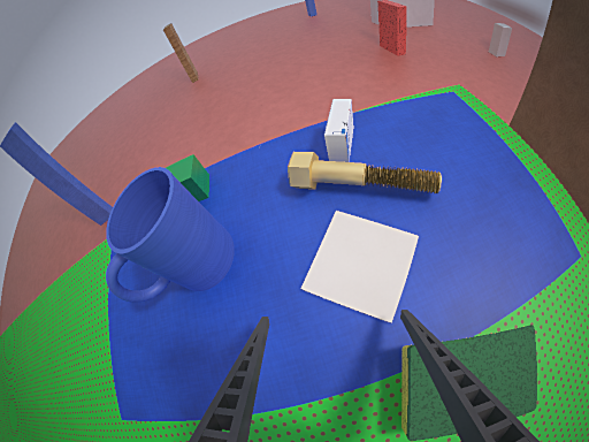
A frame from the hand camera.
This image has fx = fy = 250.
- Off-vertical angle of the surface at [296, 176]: 29 deg
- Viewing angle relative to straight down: 32 deg
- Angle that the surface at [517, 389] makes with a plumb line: 90 deg
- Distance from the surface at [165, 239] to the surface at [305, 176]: 0.122 meters
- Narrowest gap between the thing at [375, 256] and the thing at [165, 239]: 0.068 meters
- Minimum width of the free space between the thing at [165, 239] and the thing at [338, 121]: 0.117 meters
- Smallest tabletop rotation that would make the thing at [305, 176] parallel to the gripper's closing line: 14 deg
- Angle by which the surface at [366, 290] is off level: 0 deg
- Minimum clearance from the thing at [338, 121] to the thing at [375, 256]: 0.054 meters
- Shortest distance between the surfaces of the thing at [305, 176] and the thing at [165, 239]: 0.069 meters
